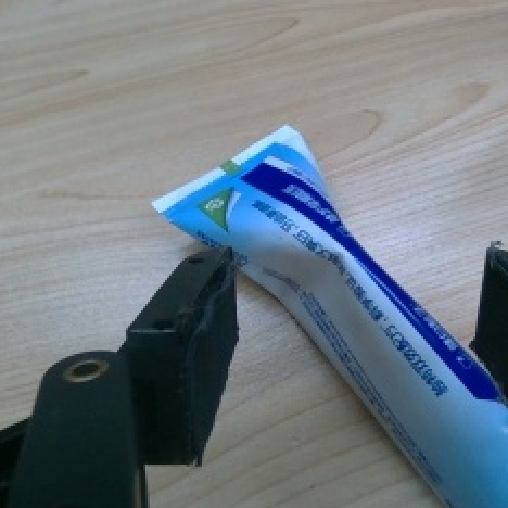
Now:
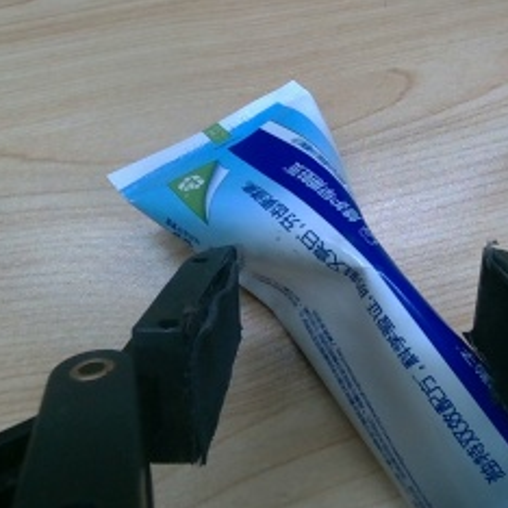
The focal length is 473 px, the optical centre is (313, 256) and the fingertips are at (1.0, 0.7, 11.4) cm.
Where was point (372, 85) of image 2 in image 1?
[348, 124]
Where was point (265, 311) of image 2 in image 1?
[274, 300]
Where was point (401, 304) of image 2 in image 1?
[377, 284]
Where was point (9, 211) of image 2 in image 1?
[73, 237]
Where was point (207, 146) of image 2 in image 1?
[223, 177]
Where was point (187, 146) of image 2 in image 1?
[208, 178]
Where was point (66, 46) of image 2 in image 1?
[108, 109]
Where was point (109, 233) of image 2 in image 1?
[150, 249]
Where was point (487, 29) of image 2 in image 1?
[439, 73]
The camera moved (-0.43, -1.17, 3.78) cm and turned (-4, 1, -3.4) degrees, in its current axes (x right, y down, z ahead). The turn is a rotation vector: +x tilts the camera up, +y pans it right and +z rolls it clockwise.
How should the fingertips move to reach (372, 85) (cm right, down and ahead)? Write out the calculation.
Same point in image 1: (348, 124)
Lens distortion: small
With the camera's turn undone = (348, 124) rotated by (4, -1, 3.4) degrees = (349, 90)
Shift in x = 349 - 372 = -23 px
Pixels from centre = 349 - 313 = 36 px
Depth = (focal length * move right - pixels from centre * move ahead) / shift = (473 * (-0.43) - 36 * 3.78) / (-23) = (-203.39 - 136.08) / (-23) = -339.47 / (-23) = 14.8 cm
Right of the camera = (x - centre x) * depth / focal length = (372 - 313) * 14.8 / 473 = 1.8 cm
Down from the camera = (y - centre y) * depth / focal length = (85 - 256) * 14.8 / 473 = -5.4 cm
From the fingertips = (right, down, depth) - fingertips = (1.8, -5.4, 14.8) - (1.0, 0.7, 11.4) = (0.8, -6.1, 3.4) cm
If I closed now, would that point be between the fingertips? no
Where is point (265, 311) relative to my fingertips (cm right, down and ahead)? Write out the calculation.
Same point in image 1: (274, 300)
Lens distortion: small
With the camera's turn undone = (274, 300) rotated by (4, -1, 3.4) degrees = (264, 264)
Shift in y = 264 - 311 = -47 px
Pixels from centre = 264 - 256 = 8 px
Depth = (focal length * move down - pixels from centre * move ahead) / shift = (473 * (-1.17) - 8 * 3.78) / (-47) = (-553.41 - 30.24) / (-47) = -583.65 / (-47) = 12.4 cm
Right of the camera = (x - centre x) * depth / focal length = (265 - 313) * 12.4 / 473 = -1.3 cm
Down from the camera = (y - centre y) * depth / focal length = (311 - 256) * 12.4 / 473 = 1.4 cm
From the fingertips = (right, down, depth) - fingertips = (-1.3, 1.4, 12.4) - (1.0, 0.7, 11.4) = (-2.3, 0.7, 1.0) cm
If I closed now, would that point be between the fingertips? maybe
